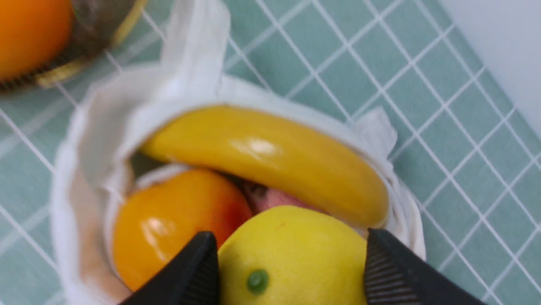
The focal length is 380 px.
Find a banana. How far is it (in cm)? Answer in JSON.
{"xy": [270, 156], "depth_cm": 18.9}
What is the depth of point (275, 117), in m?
0.20
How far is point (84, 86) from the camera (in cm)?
25.6
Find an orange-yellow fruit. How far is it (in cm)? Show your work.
Pixel: (173, 220)
Edges: (112, 253), (236, 189)
Apparent size = √((236 - 112)² + (253 - 189)²) = 140 px
Actual size ≈ 7.1 cm
Distance from the camera = focal length × actual size / apparent size = 380 × 7.1 / 140 = 19.3 cm
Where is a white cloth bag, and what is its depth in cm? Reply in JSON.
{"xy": [84, 169], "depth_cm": 20.2}
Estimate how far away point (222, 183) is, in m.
0.20
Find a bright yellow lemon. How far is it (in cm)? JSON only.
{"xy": [292, 258], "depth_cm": 10.1}
